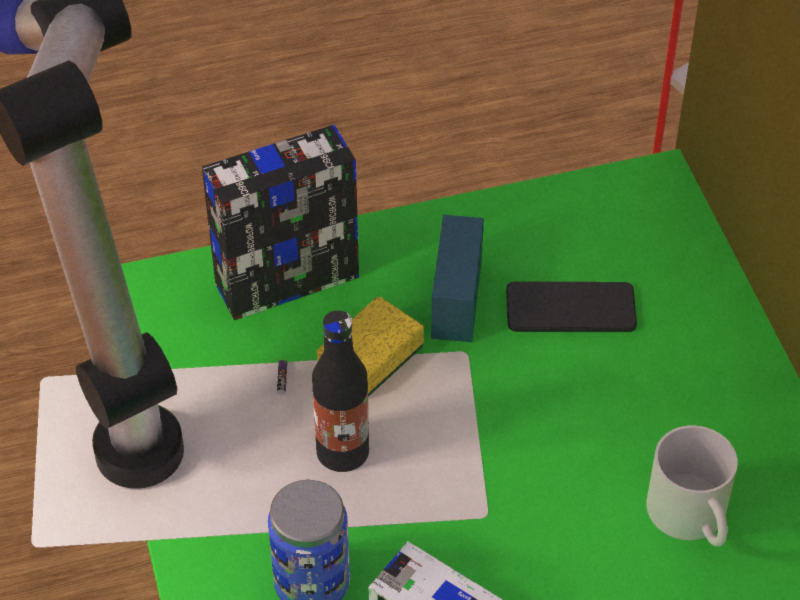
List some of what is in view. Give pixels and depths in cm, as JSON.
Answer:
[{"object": "battery", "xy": [282, 377], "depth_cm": 220.2}, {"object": "box", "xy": [283, 221], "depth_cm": 217.8}]

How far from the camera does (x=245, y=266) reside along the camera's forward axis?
220.7 centimetres

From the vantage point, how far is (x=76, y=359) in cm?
318.4

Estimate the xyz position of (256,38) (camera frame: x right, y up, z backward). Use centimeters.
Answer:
(-27.9, 50.8, -369.0)

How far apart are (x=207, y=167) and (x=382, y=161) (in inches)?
53.10

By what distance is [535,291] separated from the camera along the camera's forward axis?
2289mm

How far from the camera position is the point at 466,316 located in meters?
2.21

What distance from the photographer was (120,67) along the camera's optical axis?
3.64 meters

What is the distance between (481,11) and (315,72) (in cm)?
36.6

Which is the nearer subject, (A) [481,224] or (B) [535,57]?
(A) [481,224]

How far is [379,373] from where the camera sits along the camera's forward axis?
2.19m

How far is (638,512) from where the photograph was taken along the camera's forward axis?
2.10 m

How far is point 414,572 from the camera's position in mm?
1954

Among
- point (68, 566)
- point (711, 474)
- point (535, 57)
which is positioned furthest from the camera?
point (535, 57)

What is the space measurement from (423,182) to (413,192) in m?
0.03

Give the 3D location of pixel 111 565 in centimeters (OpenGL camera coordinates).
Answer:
(-44.5, -40.9, -292.6)

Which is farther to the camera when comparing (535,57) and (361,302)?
(535,57)

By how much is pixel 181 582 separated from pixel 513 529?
1.199ft
